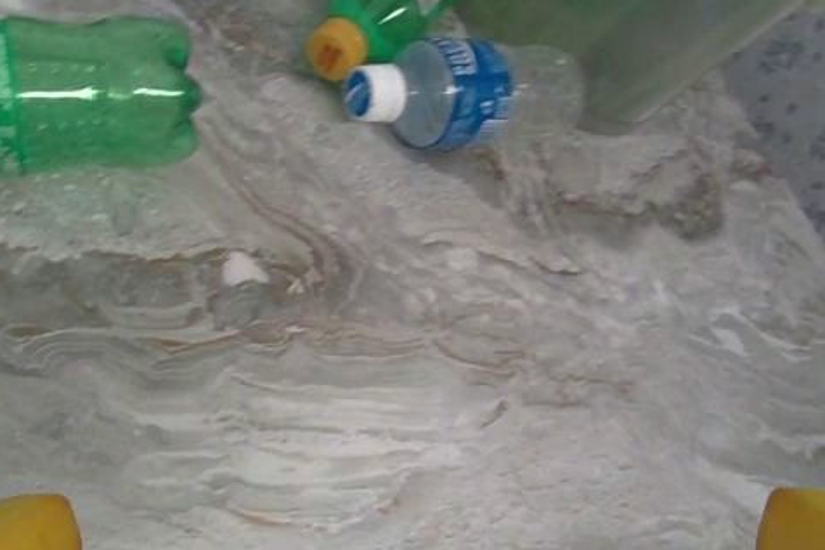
**Question:** In the camera's view, would moving the gripper a little to the left bring it sideways nearer to the orange cap at <337, 47>?
[A] no
[B] yes
**Answer:** B

**Question:** Seen from the camera, would moving leftward make the gripper's sideways miss of the orange cap at <337, 47> worse?
[A] no
[B] yes
**Answer:** A

